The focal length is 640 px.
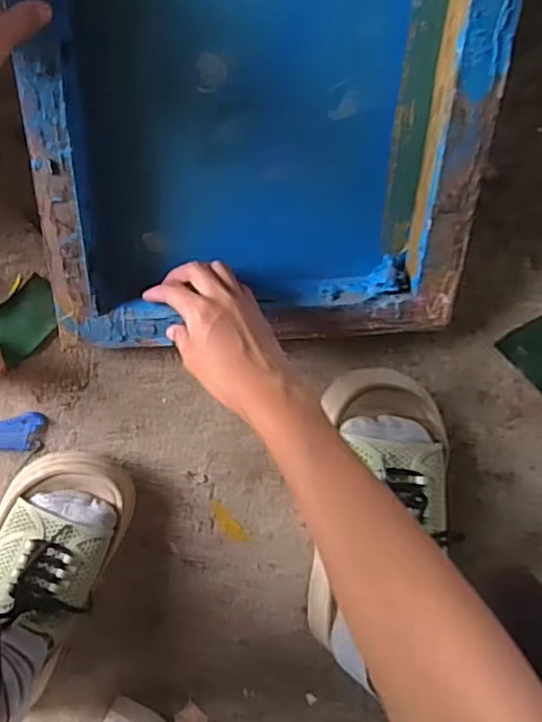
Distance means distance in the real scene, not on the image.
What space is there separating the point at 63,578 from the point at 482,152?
0.430 metres

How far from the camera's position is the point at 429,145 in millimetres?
477

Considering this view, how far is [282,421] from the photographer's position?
39.6 centimetres

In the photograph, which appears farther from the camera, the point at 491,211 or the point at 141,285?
the point at 491,211

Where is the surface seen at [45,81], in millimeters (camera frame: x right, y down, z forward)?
(-144, -179, 380)

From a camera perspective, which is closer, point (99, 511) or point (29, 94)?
point (29, 94)

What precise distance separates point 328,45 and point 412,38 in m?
0.053

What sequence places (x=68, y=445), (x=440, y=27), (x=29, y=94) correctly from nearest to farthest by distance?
1. (x=29, y=94)
2. (x=440, y=27)
3. (x=68, y=445)

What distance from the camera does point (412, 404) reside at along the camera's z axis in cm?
53.5

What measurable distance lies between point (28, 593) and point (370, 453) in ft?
0.922

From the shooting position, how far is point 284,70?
0.433 m

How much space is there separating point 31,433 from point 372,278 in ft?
1.017

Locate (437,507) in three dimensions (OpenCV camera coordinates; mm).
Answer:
(121, 111, 533)

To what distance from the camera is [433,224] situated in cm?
48.3

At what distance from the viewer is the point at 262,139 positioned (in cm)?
45.9

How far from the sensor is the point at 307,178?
0.479 meters

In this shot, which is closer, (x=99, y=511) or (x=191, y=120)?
(x=191, y=120)

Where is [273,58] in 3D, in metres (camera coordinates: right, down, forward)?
(-0.002, -0.203, 0.427)

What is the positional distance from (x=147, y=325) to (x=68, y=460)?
0.432 feet

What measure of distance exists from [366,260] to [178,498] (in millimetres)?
254

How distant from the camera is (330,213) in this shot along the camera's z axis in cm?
49.6

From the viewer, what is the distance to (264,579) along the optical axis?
57.7 cm

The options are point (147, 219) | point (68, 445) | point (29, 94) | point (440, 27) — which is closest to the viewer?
point (29, 94)
